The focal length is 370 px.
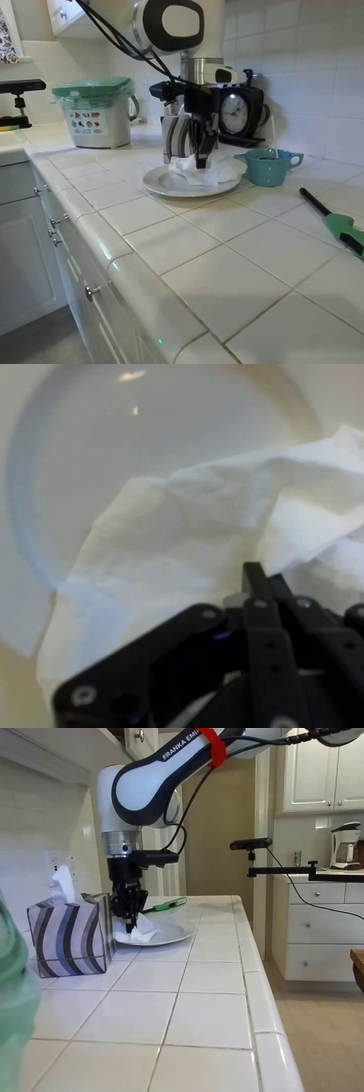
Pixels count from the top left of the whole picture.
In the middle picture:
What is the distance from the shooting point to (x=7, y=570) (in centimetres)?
18.1

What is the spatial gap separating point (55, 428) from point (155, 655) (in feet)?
0.391

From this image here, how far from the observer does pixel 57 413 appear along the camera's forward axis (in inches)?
6.60

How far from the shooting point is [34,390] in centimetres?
16.0

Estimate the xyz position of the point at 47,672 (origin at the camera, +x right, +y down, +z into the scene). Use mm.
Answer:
(-65, 61, 182)

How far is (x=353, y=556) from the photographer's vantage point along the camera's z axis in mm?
167

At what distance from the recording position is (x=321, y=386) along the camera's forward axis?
157mm

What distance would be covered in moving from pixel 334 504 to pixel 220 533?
0.053 metres

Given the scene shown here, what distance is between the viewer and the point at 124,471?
17.7 centimetres

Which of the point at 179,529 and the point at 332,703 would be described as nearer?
the point at 332,703

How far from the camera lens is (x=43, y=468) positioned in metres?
0.175

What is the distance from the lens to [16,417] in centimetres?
16.4

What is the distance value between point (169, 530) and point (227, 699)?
0.101 m

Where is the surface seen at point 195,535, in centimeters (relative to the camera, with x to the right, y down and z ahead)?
(0.6, -0.5, 17.6)

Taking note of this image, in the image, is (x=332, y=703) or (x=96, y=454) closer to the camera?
(x=332, y=703)

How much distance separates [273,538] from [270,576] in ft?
0.060

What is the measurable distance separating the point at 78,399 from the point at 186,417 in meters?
0.049

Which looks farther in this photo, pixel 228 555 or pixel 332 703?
pixel 228 555

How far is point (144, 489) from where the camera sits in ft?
0.571

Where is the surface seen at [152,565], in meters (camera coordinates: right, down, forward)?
(-0.015, 0.010, 0.182)
